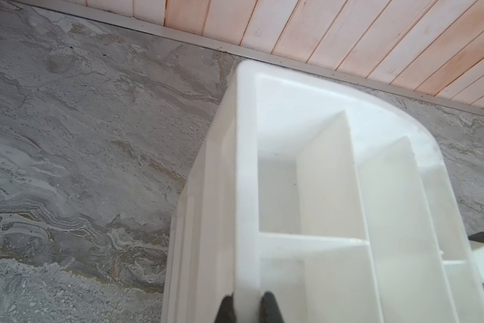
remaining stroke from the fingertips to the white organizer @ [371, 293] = 2.9 cm
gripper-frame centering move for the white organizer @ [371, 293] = Right by 5.9 cm, down by 3.3 cm
